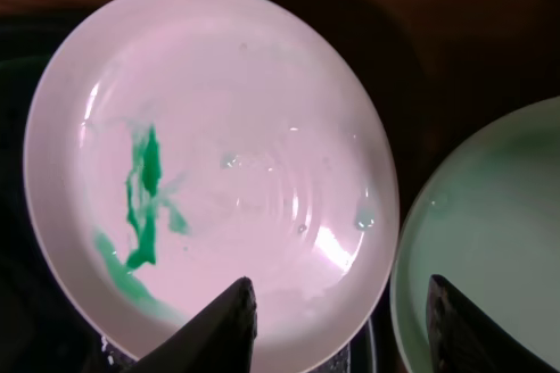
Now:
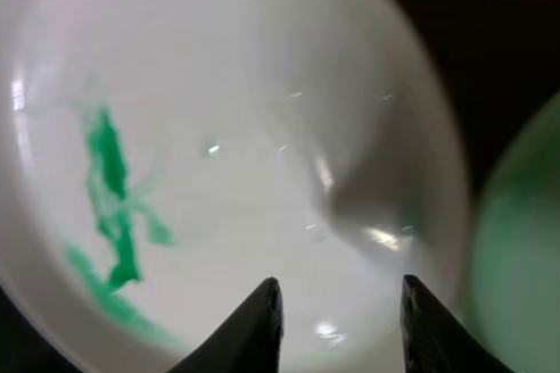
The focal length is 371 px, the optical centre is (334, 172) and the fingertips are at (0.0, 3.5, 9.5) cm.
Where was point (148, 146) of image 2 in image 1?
[180, 156]
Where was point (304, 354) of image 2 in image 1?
[279, 325]
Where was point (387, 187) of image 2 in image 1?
[348, 198]
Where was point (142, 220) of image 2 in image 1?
[166, 212]
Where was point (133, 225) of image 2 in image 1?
[157, 216]
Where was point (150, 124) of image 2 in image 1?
[184, 141]
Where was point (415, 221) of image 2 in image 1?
[369, 224]
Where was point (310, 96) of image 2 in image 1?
[304, 131]
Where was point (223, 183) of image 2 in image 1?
[233, 188]
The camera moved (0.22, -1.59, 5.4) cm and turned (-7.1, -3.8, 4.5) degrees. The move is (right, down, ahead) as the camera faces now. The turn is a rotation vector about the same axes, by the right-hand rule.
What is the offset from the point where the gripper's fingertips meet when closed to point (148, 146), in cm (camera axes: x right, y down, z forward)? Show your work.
In image 1: (180, 156)
Lens distortion: small
Without the rotation = (180, 156) rotated by (7.1, 3.8, -4.5) degrees = (204, 122)
Disparity in x = 204 − 148 = 56 px
Pixels from centre = 204 − 334 = -130 px
Depth = (focal length × move right − pixels from centre × move ahead) / disparity = (371 × 0.22 − (-130) × 5.4) / 56 = (81.62 − (-702)) / 56 = 783.62 / 56 = 14.0 cm
Right of the camera = (x − centre x) × depth / focal length = (148 − 334) × 14.0 / 371 = -7.0 cm
Down from the camera = (y − centre y) × depth / focal length = (146 − 172) × 14.0 / 371 = -1.0 cm
From the fingertips = (right, down, depth) − fingertips = (-7.0, -1.0, 14.0) − (0.0, 3.5, 9.5) = (-7.0, -4.5, 4.5) cm
Between the fingers? no
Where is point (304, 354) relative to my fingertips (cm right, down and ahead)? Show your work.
In image 1: (279, 325)
Lens distortion: small
Without the rotation = (279, 325) rotated by (7.1, 3.8, -4.5) degrees = (316, 275)
Disparity in y = 275 − 354 = -79 px
Pixels from centre = 275 − 172 = 103 px
Depth = (focal length × move down − pixels from centre × move ahead) / disparity = (371 × (-1.59) − 103 × 5.4) / (-79) = (-589.89 − 556.2) / (-79) = -1146.09 / (-79) = 14.5 cm
Right of the camera = (x − centre x) × depth / focal length = (304 − 334) × 14.5 / 371 = -1.2 cm
Down from the camera = (y − centre y) × depth / focal length = (354 − 172) × 14.5 / 371 = 7.1 cm
From the fingertips = (right, down, depth) − fingertips = (-1.2, 7.1, 14.5) − (0.0, 3.5, 9.5) = (-1.2, 3.6, 5.0) cm
Between the fingers? no
